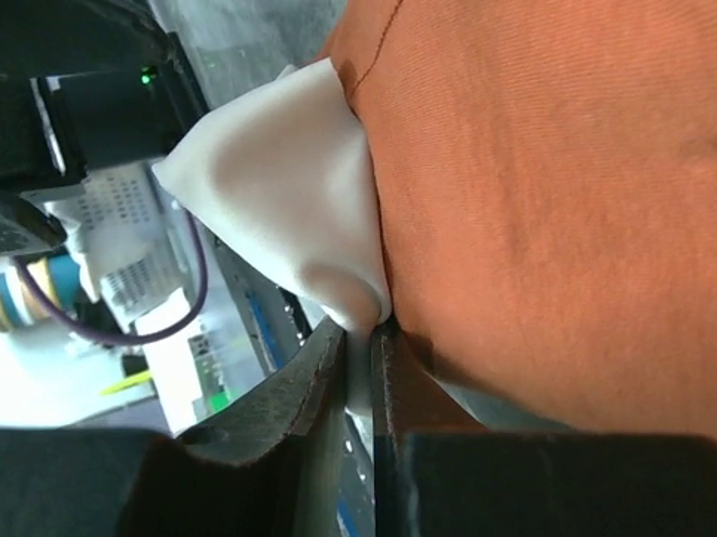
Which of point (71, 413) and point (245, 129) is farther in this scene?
point (71, 413)

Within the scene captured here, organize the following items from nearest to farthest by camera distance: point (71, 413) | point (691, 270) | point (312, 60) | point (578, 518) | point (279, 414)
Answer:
point (578, 518)
point (691, 270)
point (279, 414)
point (312, 60)
point (71, 413)

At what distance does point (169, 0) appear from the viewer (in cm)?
33.0

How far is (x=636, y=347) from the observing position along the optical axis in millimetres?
70

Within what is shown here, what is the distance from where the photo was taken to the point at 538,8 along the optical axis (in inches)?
2.61

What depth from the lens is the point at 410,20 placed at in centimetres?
9.1

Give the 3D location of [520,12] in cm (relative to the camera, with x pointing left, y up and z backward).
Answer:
(-2.0, 3.1, -6.9)

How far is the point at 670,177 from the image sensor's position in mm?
59

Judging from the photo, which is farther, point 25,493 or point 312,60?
point 312,60

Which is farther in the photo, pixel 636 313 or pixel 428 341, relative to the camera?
pixel 428 341

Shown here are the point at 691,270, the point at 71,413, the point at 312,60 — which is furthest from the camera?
the point at 71,413

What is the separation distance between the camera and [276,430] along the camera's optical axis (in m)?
0.075

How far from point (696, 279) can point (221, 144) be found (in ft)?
0.302

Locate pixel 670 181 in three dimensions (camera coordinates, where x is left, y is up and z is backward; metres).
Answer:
(-0.033, 0.009, -0.059)

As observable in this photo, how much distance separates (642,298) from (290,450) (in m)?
0.044

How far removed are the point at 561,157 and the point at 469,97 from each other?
0.019 m

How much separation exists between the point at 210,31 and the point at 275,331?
0.159 meters

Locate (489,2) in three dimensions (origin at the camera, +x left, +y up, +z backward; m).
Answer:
(-0.017, 0.034, -0.074)

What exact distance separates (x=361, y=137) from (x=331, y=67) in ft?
0.051

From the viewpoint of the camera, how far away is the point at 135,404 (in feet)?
8.217

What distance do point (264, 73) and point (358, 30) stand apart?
0.106 meters

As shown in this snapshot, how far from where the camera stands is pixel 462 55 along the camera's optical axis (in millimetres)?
82

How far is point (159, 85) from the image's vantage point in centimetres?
36.7
